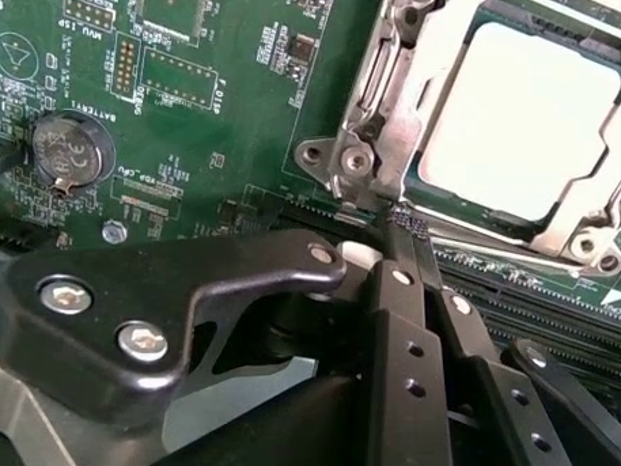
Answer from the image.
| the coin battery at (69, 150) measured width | 0.024 m |
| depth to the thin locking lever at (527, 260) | 0.161 m |
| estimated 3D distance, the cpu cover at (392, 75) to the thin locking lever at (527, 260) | 0.068 m |
